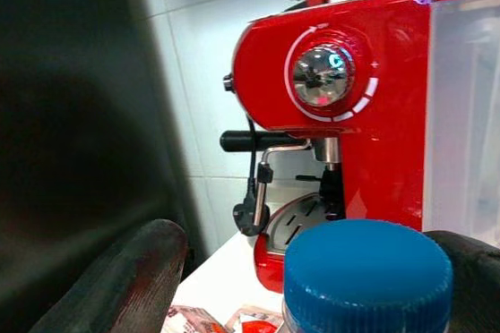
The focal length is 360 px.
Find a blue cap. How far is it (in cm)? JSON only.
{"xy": [368, 284], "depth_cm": 6.2}
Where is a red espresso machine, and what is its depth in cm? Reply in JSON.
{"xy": [409, 93], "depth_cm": 24.7}
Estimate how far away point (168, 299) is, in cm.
9.1
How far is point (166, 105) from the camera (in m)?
0.604
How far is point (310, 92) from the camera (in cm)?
26.7
